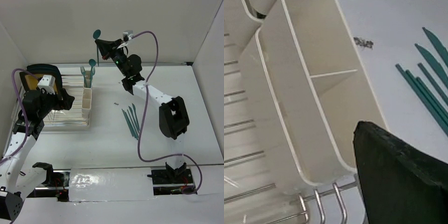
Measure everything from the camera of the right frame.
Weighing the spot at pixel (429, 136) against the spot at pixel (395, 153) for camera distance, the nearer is the spot at pixel (395, 153).
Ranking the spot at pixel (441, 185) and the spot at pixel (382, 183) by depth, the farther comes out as the spot at pixel (382, 183).
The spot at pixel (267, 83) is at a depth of 11.1 inches.
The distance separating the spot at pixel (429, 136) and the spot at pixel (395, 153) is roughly 15.4 inches.
